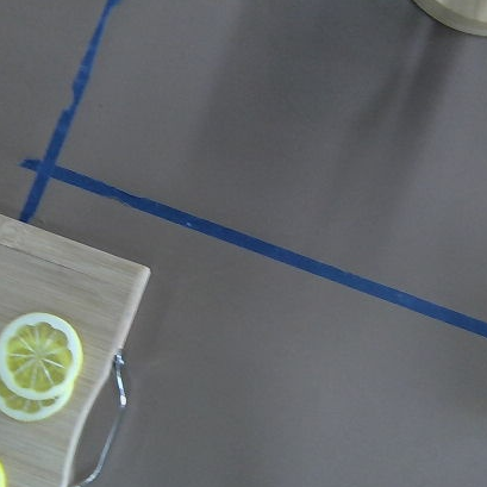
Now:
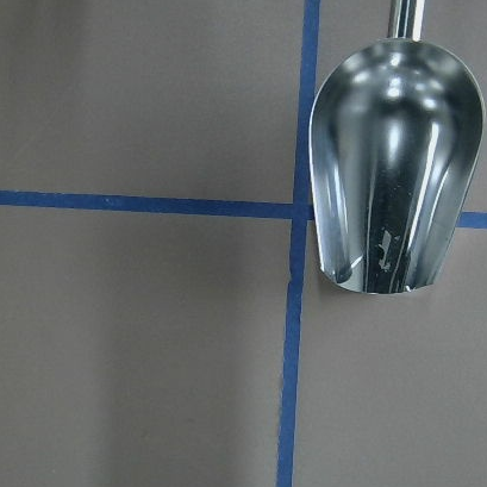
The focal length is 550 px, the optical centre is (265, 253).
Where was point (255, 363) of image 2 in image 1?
[485, 476]
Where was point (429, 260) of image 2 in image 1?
out of view
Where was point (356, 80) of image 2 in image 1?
out of view
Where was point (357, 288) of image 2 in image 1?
out of view
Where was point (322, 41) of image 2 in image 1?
out of view
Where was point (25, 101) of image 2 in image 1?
[351, 186]
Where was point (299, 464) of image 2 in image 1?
out of view
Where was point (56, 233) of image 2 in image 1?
[344, 310]
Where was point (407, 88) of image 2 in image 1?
out of view
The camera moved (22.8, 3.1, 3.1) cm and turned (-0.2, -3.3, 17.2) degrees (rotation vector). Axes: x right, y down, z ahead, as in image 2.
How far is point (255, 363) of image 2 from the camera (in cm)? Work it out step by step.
Match in image 1: (485, 476)
Lens distortion: small
Without the rotation = (485, 476) rotated by (0.2, 3.3, -17.2) degrees = (580, 398)
Disparity in x = 580 − 255 = 325 px
Pixels from centre = 580 − 265 = 315 px
Depth = (focal length × move right − pixels from centre × move ahead) / disparity = (550 × 22.8 − 315 × 3.1) / 325 = (12540 − 976.5) / 325 = 11563.5 / 325 = 35.6 cm
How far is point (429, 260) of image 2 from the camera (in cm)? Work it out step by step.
Match in image 1: out of view, so can't triangulate
Depth ≈ 32.7 cm
